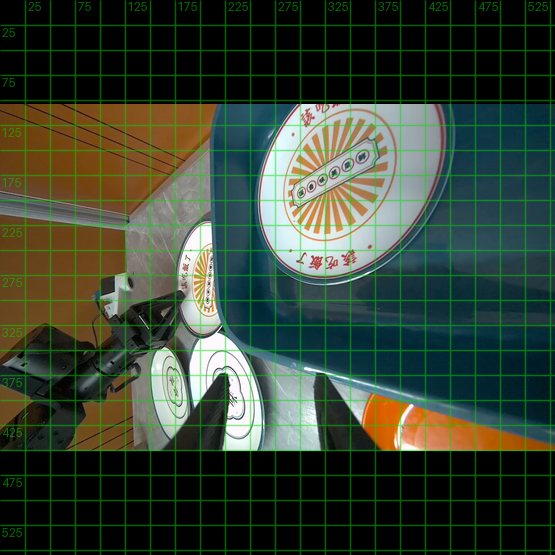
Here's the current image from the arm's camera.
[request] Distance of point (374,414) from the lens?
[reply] 163 millimeters
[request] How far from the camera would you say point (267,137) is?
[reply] 229 millimeters
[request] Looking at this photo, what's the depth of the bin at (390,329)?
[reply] 158 millimeters
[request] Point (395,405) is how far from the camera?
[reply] 158 millimeters
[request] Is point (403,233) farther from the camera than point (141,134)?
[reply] No
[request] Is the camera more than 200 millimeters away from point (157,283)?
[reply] Yes
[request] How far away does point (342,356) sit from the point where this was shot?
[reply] 139 millimeters
